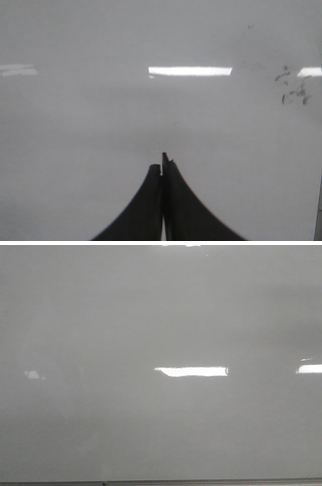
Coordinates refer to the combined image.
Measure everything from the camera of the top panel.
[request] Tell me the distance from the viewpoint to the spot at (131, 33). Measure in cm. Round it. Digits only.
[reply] 36
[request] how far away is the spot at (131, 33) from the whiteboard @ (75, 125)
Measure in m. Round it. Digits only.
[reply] 0.16
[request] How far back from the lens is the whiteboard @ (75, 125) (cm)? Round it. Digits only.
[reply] 38
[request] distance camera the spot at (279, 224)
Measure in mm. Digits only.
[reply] 389
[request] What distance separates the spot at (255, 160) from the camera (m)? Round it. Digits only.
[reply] 0.38
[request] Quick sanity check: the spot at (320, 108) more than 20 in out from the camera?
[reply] No.
